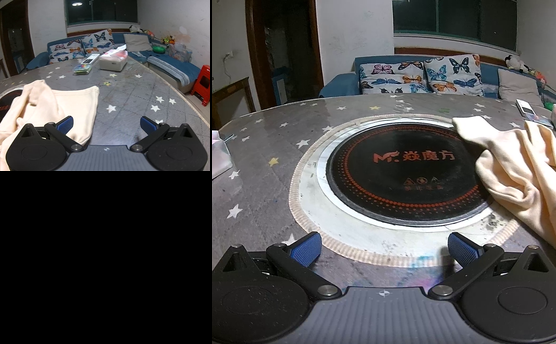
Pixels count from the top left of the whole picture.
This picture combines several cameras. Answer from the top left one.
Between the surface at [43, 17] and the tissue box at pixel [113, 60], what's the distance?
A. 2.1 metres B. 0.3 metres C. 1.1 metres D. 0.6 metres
A

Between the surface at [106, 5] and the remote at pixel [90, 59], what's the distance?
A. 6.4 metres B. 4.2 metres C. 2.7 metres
C

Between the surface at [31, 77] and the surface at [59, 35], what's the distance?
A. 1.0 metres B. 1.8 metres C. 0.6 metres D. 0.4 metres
B

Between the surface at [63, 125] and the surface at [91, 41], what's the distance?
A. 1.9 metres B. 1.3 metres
A

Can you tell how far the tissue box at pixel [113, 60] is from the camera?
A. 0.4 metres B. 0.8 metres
A

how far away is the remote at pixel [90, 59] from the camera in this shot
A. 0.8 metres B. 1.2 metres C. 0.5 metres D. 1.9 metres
C

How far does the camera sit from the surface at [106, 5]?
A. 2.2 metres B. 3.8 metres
A

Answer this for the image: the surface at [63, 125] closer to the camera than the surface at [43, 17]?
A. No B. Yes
B

